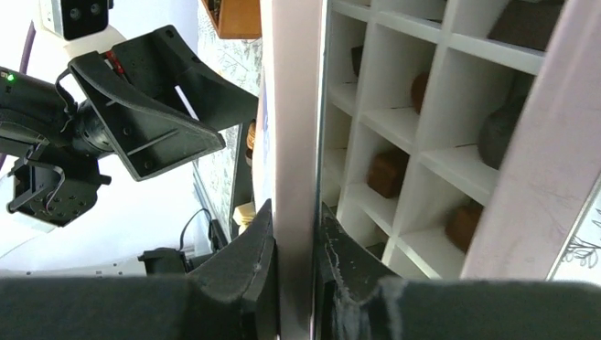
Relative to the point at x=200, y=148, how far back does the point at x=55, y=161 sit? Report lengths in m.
0.087 m
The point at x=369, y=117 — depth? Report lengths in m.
0.195 m
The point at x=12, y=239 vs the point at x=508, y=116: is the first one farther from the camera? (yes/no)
Yes
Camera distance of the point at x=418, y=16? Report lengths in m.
0.176 m
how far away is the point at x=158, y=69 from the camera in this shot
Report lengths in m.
0.333 m
